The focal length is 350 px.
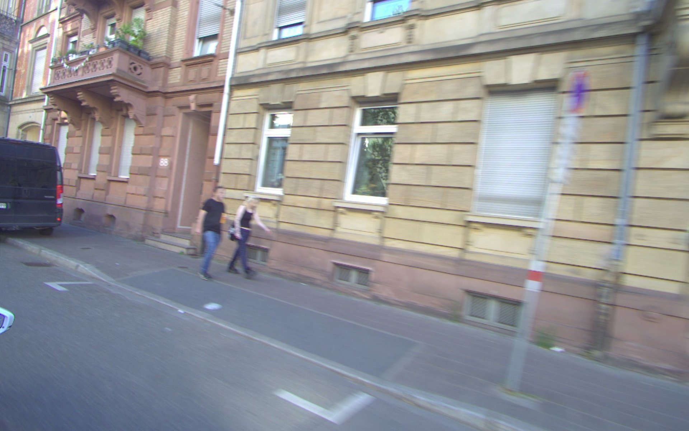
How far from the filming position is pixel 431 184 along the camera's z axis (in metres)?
6.41

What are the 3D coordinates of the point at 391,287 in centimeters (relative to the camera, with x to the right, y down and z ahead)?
(85, 113, 667)

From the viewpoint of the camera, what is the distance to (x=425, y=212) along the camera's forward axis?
6466 millimetres

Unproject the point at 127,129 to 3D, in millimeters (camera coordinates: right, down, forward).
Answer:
(-7570, -3187, 12279)

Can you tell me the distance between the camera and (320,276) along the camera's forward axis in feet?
24.6

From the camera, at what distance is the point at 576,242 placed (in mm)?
5206

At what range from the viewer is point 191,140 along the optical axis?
1110 cm

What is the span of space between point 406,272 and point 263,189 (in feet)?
14.6

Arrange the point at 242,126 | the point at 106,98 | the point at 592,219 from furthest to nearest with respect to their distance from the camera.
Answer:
the point at 106,98 → the point at 242,126 → the point at 592,219

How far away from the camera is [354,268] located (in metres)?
7.24

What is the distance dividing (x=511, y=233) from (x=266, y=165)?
20.8 feet

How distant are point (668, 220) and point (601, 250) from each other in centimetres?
81

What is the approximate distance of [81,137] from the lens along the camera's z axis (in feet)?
44.0

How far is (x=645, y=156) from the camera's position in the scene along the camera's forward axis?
4763 mm

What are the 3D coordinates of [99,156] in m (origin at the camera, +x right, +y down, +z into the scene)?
(-8.76, -2.35, 12.58)

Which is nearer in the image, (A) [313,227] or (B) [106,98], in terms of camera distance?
(A) [313,227]

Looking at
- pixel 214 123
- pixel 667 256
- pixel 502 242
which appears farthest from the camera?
pixel 214 123

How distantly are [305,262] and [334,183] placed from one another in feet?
5.82

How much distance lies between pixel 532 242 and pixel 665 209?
1627 mm

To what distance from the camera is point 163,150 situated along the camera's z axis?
10845 mm

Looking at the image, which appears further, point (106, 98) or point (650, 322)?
point (106, 98)

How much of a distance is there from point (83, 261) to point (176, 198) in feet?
12.3

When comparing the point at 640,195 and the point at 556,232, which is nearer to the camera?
the point at 640,195
